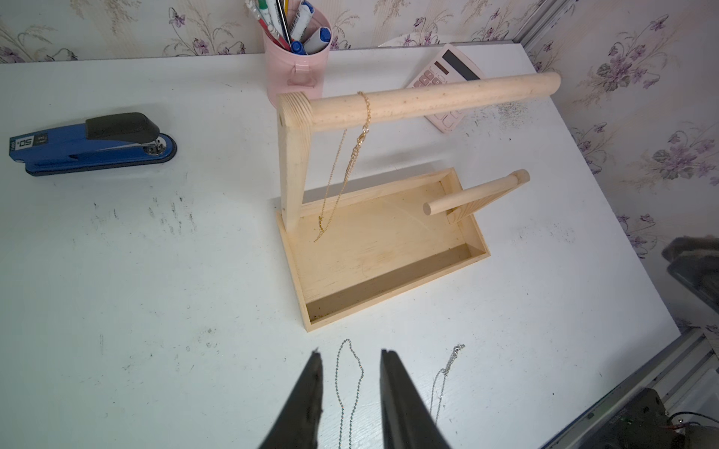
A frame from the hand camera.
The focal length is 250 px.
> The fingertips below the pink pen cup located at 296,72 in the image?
yes
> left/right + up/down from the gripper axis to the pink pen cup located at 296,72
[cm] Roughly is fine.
8cm to the left, 10cm up
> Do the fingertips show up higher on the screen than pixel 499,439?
yes
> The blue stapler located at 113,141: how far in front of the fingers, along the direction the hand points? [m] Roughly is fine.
0.24m
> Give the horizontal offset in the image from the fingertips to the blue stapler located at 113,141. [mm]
285mm to the left
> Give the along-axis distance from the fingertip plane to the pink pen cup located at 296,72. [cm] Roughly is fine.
32cm
